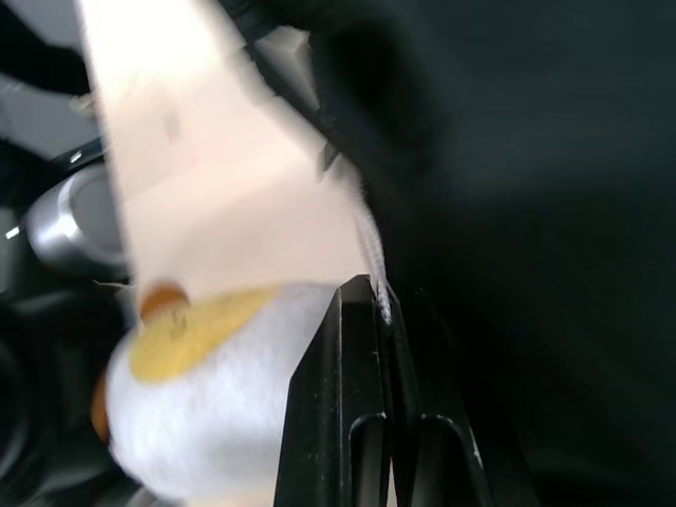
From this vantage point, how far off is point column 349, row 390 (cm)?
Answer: 6.0
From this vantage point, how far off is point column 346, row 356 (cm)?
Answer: 6.5
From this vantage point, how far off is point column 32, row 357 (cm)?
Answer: 25.4
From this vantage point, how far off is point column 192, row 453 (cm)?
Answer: 9.9
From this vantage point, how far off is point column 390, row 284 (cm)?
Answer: 7.9
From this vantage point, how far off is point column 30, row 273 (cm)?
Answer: 30.3
